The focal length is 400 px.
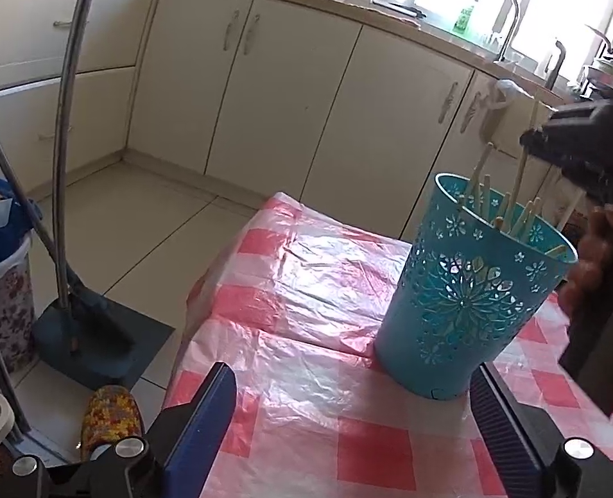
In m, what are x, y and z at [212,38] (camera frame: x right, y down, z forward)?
(-0.336, -0.711, 1.184)

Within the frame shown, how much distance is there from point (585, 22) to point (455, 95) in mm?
1064

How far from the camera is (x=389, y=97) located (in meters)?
1.153

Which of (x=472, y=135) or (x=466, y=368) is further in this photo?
(x=472, y=135)

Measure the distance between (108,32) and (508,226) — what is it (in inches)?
50.64

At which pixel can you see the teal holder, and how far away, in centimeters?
(466, 298), 25.3 centimeters

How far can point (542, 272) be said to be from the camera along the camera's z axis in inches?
8.96

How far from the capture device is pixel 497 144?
3.409 ft

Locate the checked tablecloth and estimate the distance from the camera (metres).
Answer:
[353, 491], 0.211 metres

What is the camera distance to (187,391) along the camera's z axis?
0.241 metres

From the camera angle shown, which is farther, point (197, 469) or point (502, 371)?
point (502, 371)

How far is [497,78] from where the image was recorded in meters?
1.039

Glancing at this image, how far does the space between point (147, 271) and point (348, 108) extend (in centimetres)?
77.7

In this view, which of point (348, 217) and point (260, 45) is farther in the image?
point (348, 217)

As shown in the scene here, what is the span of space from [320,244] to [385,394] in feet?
0.720

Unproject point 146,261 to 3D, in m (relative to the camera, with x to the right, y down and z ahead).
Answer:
(-0.446, 0.031, 1.034)

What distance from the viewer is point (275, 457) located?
0.717ft

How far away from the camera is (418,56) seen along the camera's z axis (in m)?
1.076

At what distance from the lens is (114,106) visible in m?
1.255
